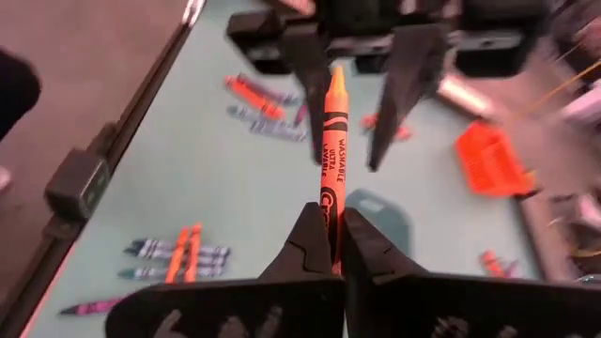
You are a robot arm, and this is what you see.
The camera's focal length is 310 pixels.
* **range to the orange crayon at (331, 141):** 4.2 in
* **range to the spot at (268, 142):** 16.8 in
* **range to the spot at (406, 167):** 21.7 in
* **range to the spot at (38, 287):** 9.4 in
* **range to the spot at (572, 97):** 178.0 in
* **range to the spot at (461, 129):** 28.6 in
